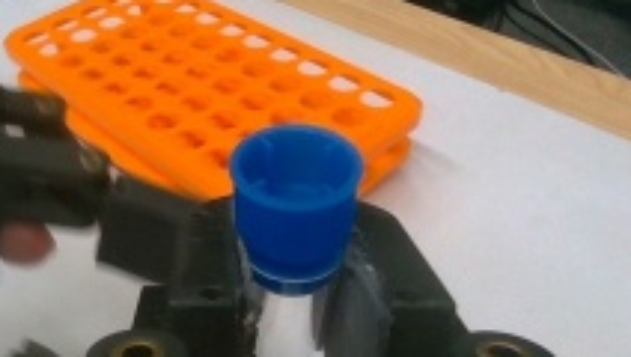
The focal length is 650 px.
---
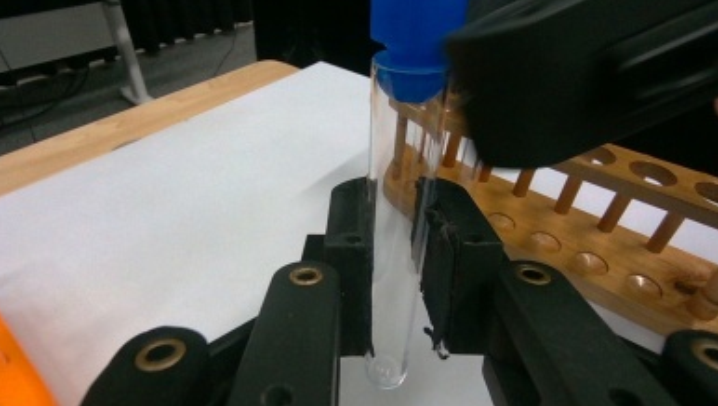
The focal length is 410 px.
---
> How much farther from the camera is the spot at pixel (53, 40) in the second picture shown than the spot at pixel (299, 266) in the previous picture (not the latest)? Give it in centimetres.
128.9
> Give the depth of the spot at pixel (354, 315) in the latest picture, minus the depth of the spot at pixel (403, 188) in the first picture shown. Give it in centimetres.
-28.3
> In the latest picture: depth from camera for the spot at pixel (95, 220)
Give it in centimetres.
28.2
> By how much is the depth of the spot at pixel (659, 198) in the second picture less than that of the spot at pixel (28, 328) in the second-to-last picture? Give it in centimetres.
7.9
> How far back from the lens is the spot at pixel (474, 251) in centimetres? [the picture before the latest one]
33.2
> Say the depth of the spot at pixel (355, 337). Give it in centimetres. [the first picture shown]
8.2
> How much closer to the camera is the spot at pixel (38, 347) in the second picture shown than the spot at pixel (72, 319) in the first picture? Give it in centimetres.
7.9
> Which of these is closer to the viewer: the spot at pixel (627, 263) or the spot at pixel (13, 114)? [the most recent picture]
spot at pixel (627, 263)
